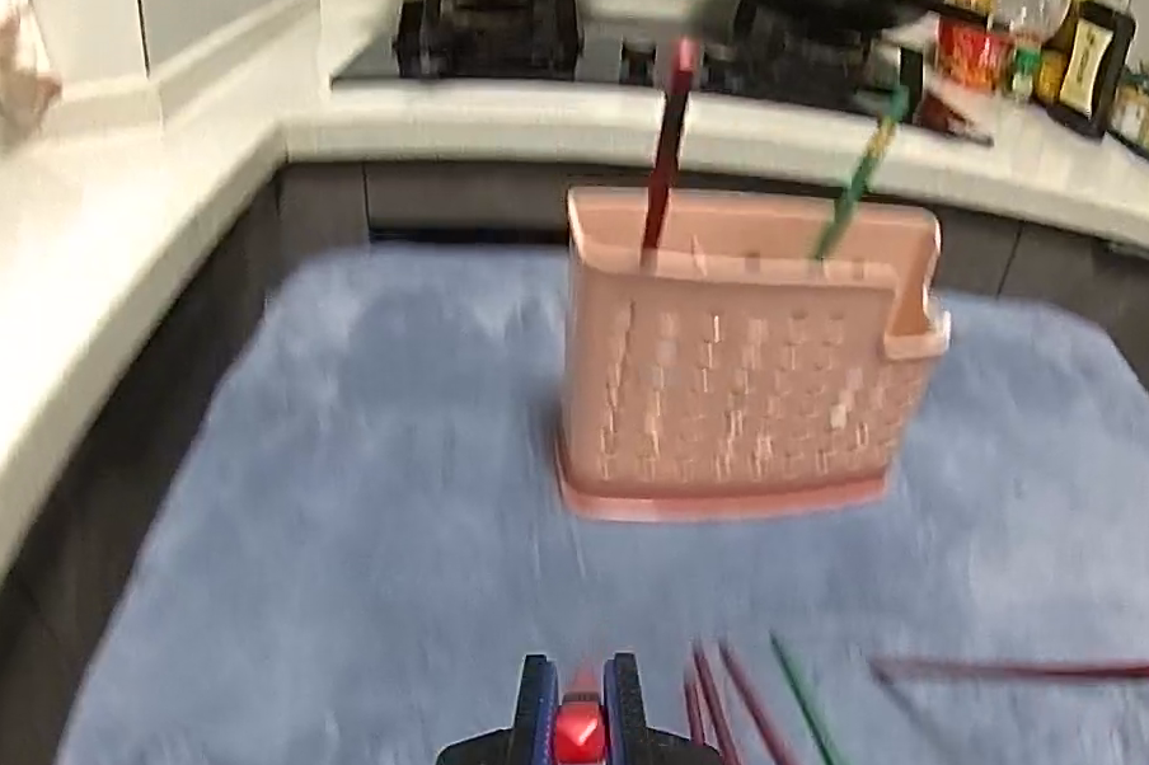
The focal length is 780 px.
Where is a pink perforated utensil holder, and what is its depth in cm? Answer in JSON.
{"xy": [735, 372], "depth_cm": 34.2}
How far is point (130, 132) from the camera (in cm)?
64.0
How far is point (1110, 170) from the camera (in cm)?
81.9
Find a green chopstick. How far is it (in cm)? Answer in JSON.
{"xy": [856, 183], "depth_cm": 34.4}
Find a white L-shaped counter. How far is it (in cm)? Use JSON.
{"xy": [94, 207], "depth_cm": 51.7}
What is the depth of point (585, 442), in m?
0.37
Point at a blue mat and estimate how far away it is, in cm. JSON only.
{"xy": [350, 564], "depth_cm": 36.6}
